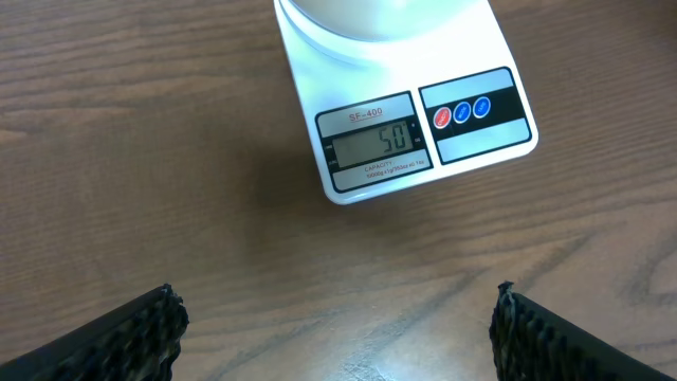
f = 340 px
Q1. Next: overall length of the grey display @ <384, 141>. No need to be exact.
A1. 5 cm

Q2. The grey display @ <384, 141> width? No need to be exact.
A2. 2 cm

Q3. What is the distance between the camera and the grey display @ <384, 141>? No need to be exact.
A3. 23 cm

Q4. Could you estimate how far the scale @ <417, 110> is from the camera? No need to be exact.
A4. 23 cm

